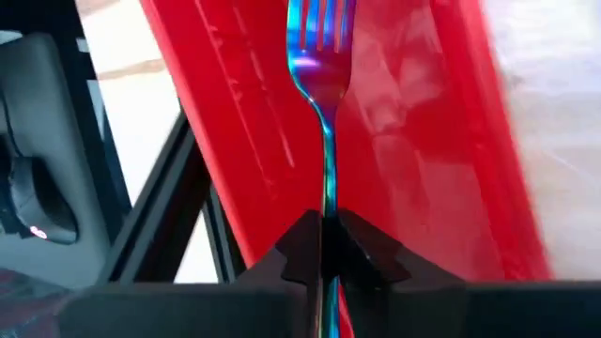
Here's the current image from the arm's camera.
Going straight from the red bin at (412, 141) to the iridescent blue-purple fork at (323, 84) covers 0.104 m.
Seen from the camera, of the iridescent blue-purple fork at (323, 84) and the red bin at (412, 141) the further one is the red bin.
Comparing how far pixel (571, 104) and pixel (61, 53) are from the camera, the nearer is pixel (571, 104).
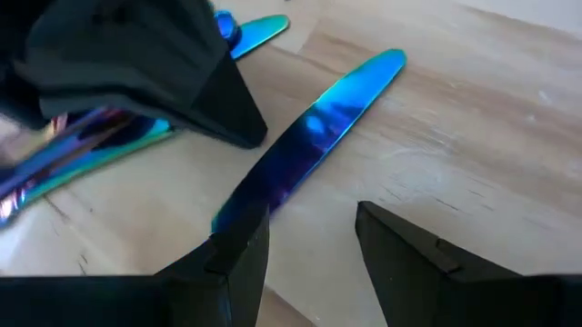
Going straight from pixel (311, 184) to the blue knife blade at (313, 136) covers 0.020 m.
Seen from the camera, of pixel (175, 23) and the blue knife blade at (313, 136) the further one is the blue knife blade at (313, 136).
